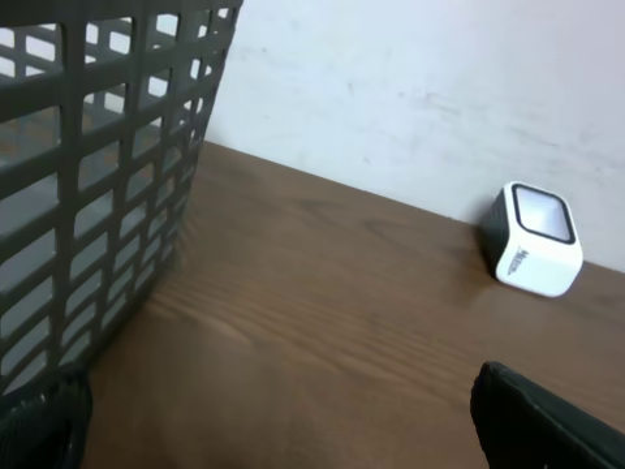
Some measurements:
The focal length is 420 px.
[request] how far away is pixel x=501, y=338 from the scanner at x=533, y=241
[reply] 13.2 cm
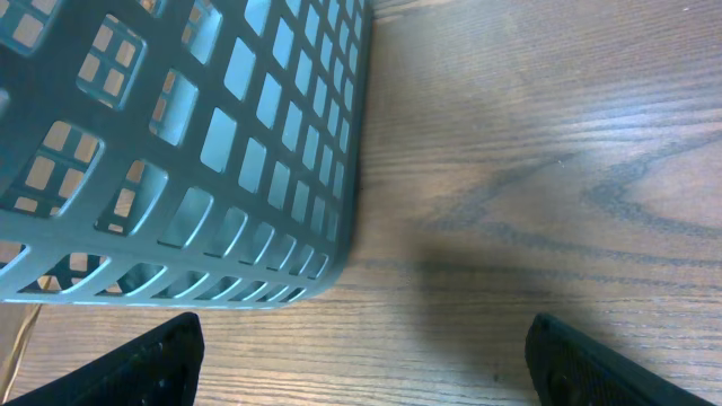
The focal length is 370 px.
[request] how far away is pixel x=332, y=125 from pixel x=267, y=267
[reply] 11.0 cm
